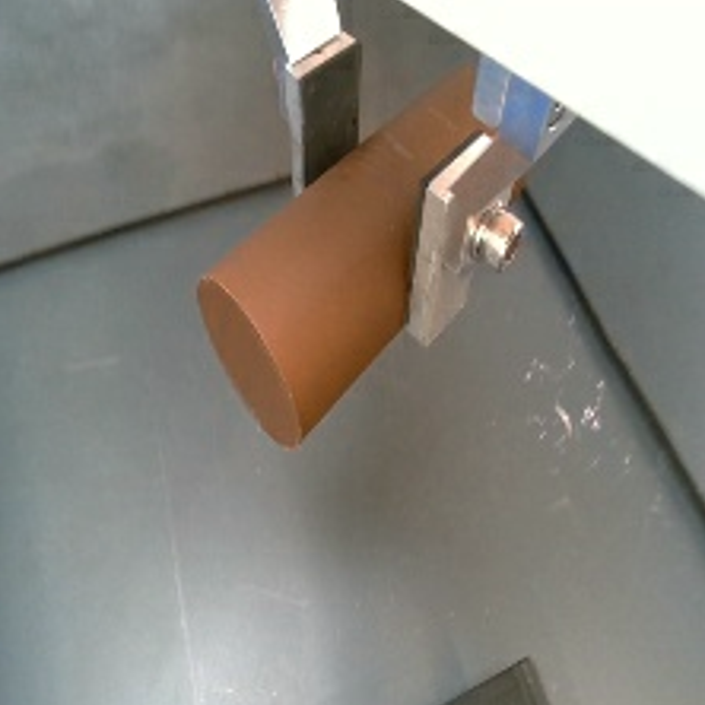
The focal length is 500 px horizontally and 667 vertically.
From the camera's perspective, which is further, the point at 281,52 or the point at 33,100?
the point at 33,100

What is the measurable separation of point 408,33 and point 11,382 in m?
0.292

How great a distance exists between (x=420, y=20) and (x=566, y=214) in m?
0.136

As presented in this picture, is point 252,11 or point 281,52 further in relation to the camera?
point 252,11

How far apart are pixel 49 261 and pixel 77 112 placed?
7.2 centimetres

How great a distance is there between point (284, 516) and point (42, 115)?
0.225 meters

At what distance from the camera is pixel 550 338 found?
0.294 m

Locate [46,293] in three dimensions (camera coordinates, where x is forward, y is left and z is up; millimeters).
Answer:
(296, 186, 27)

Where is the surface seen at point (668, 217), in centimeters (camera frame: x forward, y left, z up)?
(27.2, -17.2, 5.5)

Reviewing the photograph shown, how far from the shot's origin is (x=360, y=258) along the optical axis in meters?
0.132

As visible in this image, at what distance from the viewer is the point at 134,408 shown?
267 millimetres

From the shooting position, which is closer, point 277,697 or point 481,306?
point 277,697

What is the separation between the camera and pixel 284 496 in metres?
0.250

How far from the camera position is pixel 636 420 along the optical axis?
0.896ft

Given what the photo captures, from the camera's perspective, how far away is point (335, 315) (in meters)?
0.127

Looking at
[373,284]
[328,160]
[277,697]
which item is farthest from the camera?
[277,697]

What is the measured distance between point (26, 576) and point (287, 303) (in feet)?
0.645

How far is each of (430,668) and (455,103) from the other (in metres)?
0.176

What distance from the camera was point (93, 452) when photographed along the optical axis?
256 mm

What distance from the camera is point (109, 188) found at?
0.304m

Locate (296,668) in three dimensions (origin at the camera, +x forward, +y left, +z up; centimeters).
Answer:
(21.8, 2.5, -10.5)

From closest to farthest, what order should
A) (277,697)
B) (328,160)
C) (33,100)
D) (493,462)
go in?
(328,160) < (277,697) < (493,462) < (33,100)

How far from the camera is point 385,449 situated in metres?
0.262
